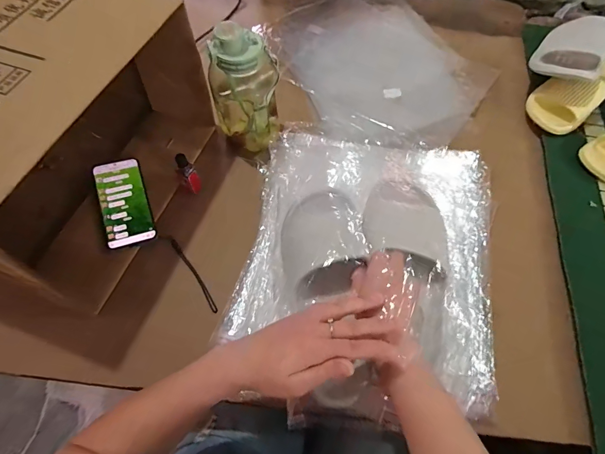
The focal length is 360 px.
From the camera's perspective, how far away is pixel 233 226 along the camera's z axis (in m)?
0.638

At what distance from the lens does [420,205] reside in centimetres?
46.9

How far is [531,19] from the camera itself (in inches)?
33.53

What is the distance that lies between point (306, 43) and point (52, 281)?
69.2 centimetres

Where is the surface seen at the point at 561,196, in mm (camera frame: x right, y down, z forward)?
(446, -53, 617)

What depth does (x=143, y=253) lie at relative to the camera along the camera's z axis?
57.5cm

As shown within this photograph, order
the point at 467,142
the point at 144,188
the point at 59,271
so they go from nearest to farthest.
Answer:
the point at 59,271
the point at 144,188
the point at 467,142

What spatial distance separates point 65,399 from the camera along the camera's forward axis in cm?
106.5

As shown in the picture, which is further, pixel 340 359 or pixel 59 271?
pixel 59 271

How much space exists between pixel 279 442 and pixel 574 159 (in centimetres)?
70.9

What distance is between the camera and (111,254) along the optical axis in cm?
56.4

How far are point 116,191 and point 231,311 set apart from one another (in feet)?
0.955

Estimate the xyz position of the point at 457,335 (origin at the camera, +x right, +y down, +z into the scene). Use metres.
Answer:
(0.202, 0.141, 0.466)

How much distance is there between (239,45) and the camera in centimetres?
51.4

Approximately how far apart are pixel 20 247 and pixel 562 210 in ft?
2.944

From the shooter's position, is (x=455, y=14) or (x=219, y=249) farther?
(x=455, y=14)

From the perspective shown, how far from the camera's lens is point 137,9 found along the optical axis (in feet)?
1.730

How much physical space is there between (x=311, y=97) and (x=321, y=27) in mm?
249

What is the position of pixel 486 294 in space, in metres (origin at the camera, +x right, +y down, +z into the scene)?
(0.261, 0.096, 0.508)

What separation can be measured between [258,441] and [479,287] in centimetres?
41.8

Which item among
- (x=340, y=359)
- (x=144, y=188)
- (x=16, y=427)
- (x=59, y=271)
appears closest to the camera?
(x=340, y=359)

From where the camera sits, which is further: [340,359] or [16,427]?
[16,427]

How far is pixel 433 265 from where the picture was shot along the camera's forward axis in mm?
419
